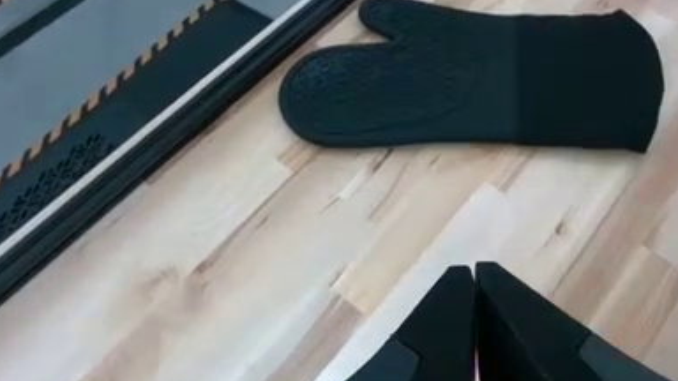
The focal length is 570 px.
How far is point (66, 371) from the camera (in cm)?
41.1
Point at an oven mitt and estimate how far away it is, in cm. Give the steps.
Position in the image: (537, 80)
Edges: (290, 70), (661, 75)
Span in pixels = √((661 - 290)² + (75 - 70)²) = 371 px
Real span ≈ 33.3 cm
Depth = focal length · real span / span in pixels = 570 · 33.3 / 371 = 51.2 cm
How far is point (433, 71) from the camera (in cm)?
52.1
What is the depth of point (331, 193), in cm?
48.1
